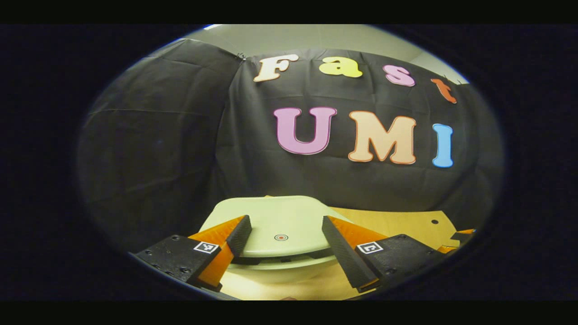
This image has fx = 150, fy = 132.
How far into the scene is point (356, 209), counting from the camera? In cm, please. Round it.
69 cm, roughly.

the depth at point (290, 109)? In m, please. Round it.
I'd say 0.68 m.

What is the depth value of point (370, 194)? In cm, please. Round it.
Roughly 64 cm from the viewpoint.

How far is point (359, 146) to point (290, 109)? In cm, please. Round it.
Close to 40 cm.

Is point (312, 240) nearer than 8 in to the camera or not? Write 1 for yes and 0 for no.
1

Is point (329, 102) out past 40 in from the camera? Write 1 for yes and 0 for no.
0

